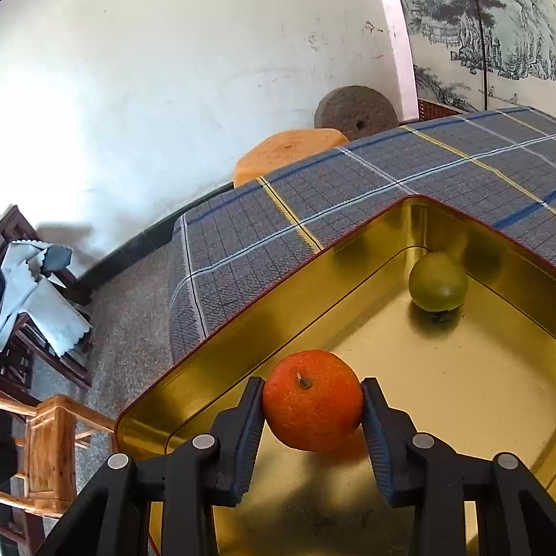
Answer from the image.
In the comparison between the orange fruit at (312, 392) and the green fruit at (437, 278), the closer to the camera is the orange fruit.
